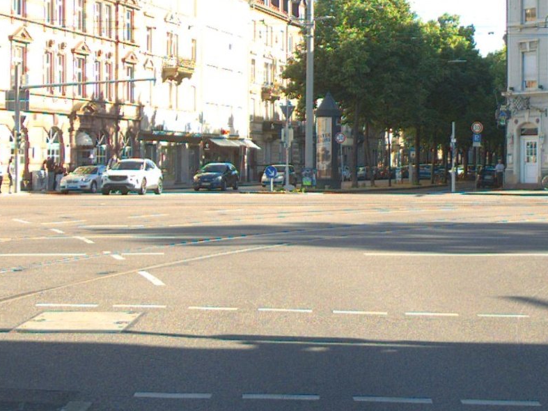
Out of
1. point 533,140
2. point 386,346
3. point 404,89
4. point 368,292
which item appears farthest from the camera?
point 404,89

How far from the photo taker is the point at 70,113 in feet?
221

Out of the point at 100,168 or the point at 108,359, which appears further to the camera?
the point at 100,168

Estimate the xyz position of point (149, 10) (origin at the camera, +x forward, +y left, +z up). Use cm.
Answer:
(7768, 862, 1283)

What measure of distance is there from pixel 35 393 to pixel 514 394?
303 centimetres

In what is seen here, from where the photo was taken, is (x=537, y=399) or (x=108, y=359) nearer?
(x=537, y=399)

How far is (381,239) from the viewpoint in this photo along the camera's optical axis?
19154 mm

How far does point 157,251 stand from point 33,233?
4534 millimetres

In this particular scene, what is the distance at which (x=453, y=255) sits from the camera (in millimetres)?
16694

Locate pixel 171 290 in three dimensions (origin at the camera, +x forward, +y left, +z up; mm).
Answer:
(12069, 1086, -863)

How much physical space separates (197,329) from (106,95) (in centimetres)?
6406

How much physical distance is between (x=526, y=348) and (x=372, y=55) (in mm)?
60788

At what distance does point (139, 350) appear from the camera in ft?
27.9

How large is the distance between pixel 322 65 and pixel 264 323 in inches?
2332

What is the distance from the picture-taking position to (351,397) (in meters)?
7.21

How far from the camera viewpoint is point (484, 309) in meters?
11.1

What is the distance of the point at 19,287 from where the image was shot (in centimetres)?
1228

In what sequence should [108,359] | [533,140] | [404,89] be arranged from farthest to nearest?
[404,89] → [533,140] → [108,359]

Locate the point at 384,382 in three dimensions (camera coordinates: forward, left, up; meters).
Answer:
(7.56, -0.74, -1.13)

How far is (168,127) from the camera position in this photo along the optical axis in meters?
78.7

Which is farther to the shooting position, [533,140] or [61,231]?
[533,140]

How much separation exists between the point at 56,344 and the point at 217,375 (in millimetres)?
1538

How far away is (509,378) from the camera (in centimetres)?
771
